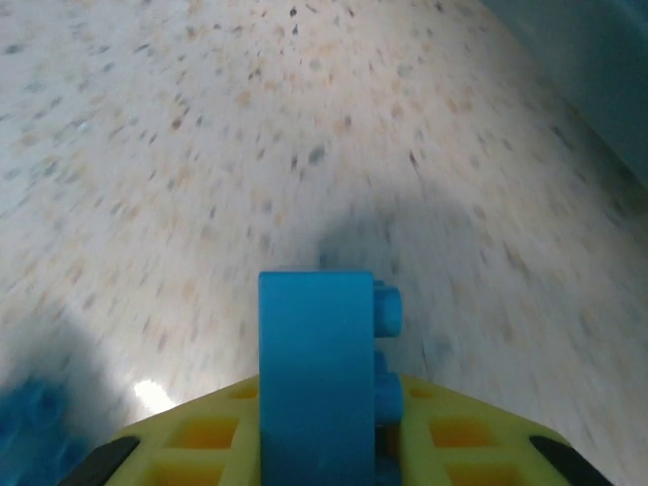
Compute the depth of the spot at (491, 42) in camera coordinates. Tell me briefly. It's roughly 10.9 cm from the lens.
What depth would a depth sensor at the camera report for the spot at (162, 19)? Tell me briefly. It's 11.3 cm away.
Who is nearer to the camera, the spot at (53, 258) or the spot at (241, 429)? Tell me briefly. The spot at (241, 429), I think.
Check whether the distance from the camera to the spot at (302, 235) is below 30 cm. Yes
